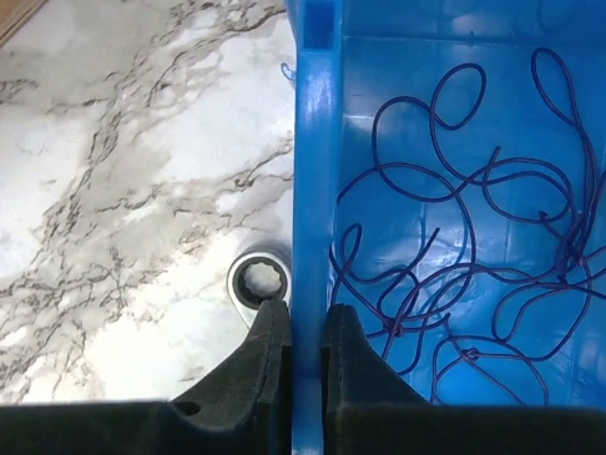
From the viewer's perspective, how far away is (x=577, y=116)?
220mm

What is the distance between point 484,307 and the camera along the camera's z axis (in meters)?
0.237

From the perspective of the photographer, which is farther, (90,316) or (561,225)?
(90,316)

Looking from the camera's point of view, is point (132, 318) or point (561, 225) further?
point (132, 318)

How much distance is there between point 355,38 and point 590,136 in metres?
0.118

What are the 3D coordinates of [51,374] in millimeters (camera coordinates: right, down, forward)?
(-130, 76, 257)

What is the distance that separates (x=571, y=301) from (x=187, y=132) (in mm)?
204

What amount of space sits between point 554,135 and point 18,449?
241 millimetres

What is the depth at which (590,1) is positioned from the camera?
0.687ft

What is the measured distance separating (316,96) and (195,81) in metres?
0.130

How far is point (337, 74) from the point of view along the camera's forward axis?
117 millimetres

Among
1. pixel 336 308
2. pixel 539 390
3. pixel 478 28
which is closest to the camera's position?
pixel 336 308

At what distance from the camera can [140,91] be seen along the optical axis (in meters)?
0.232

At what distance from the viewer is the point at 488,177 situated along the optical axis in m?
0.228

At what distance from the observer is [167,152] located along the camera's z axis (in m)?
0.236

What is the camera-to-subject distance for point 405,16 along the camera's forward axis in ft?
0.713

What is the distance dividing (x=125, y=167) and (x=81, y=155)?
0.021 m

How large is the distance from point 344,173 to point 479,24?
0.089 m

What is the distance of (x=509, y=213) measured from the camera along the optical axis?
0.229 meters

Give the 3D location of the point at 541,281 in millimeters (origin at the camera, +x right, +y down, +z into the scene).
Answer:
(118, 26, 234)

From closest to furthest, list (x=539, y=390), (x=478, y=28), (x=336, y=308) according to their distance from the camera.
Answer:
(x=336, y=308), (x=478, y=28), (x=539, y=390)

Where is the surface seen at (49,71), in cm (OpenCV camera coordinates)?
(-11.6, -7.1, 23.3)
